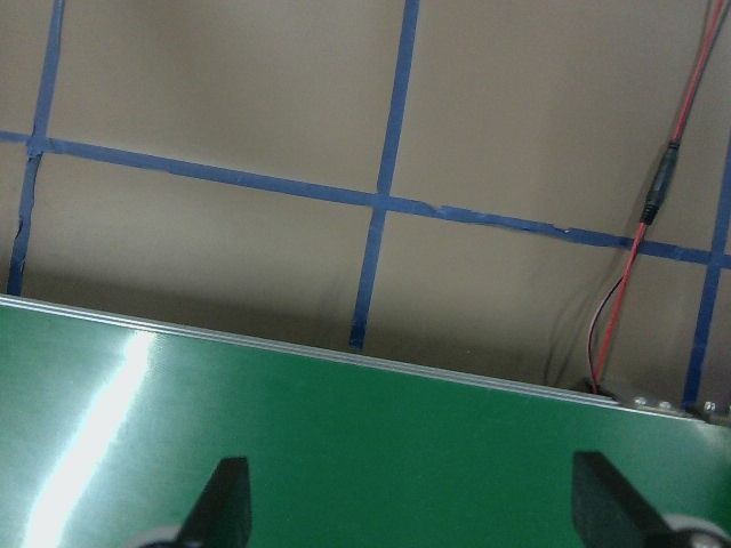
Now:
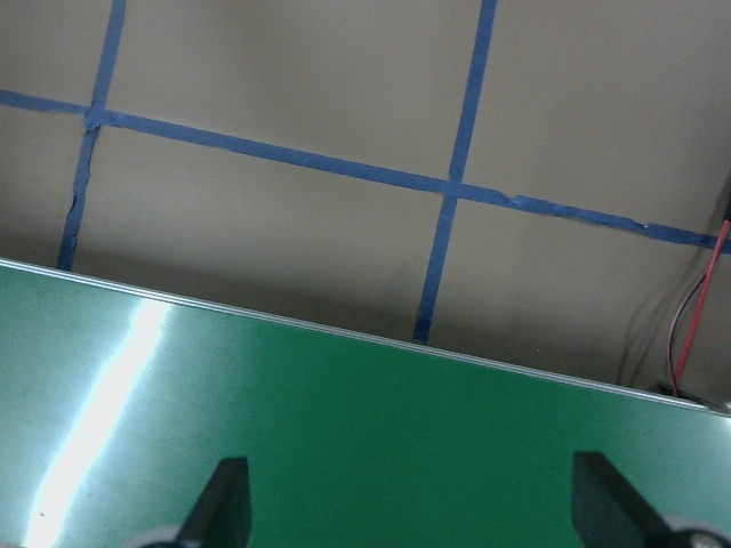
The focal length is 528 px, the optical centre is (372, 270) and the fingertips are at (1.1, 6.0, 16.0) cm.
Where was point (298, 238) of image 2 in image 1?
[235, 254]
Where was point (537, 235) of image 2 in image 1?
[463, 243]
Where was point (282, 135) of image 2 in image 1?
[216, 155]
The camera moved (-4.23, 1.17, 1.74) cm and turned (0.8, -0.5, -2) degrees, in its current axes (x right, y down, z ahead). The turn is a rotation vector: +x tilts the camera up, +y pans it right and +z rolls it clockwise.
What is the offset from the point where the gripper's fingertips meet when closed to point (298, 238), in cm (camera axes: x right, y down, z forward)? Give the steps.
Same point in image 1: (235, 254)
Lens distortion: small
Without the rotation = (235, 254) rotated by (-0.8, 0.5, 2) degrees = (240, 257)
Shift in x = 240 − 298 = -58 px
Pixels from centre = 240 − 372 = -132 px
Depth = (focal length × move right − pixels from centre × move ahead) / shift = (528 × (-4.23) − (-132) × 1.74) / (-58) = (-2233.44 − (-229.68)) / (-58) = -2003.76 / (-58) = 34.5 cm
Right of the camera = (x − centre x) × depth / focal length = (298 − 372) × 34.5 / 528 = -4.8 cm
Down from the camera = (y − centre y) × depth / focal length = (238 − 270) × 34.5 / 528 = -2.1 cm
From the fingertips = (right, down, depth) − fingertips = (-4.8, -2.1, 34.5) − (1.1, 6.0, 16.0) = (-5.9, -8.1, 18.5) cm
Between the fingers? no
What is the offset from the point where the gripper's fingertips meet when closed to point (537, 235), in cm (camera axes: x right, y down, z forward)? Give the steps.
Same point in image 1: (463, 243)
Lens distortion: small
Without the rotation = (463, 243) rotated by (-0.8, 0.5, 2) degrees = (468, 254)
Shift in x = 468 − 537 = -69 px
Pixels from centre = 468 − 372 = 96 px
Depth = (focal length × move right − pixels from centre × move ahead) / shift = (528 × (-4.23) − 96 × 1.74) / (-69) = (-2233.44 − 167.04) / (-69) = -2400.48 / (-69) = 34.8 cm
Right of the camera = (x − centre x) × depth / focal length = (537 − 372) × 34.8 / 528 = 10.9 cm
Down from the camera = (y − centre y) × depth / focal length = (235 − 270) × 34.8 / 528 = -2.3 cm
From the fingertips = (right, down, depth) − fingertips = (10.9, -2.3, 34.8) − (1.1, 6.0, 16.0) = (9.8, -8.3, 18.8) cm
Between the fingers? no
